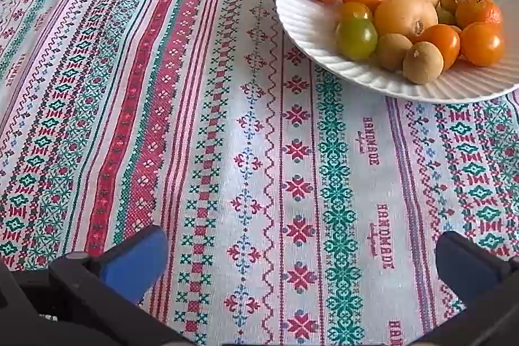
Input: To centre the green tomato at (357, 34), which direction would be productive to pan, right or left?
Options: right | left
Output: right
Input: Should someone behind the camera, looking the same way, grab the green tomato at (357, 34) with their left or right hand to avoid reaching across their body?
Options: left | right
Output: right
Input: If this photo were printed mirror-reversed across a two-page spread, which page would the striped embroidered cloth at (85, 105) be on, right or left?
Options: right | left
Output: right
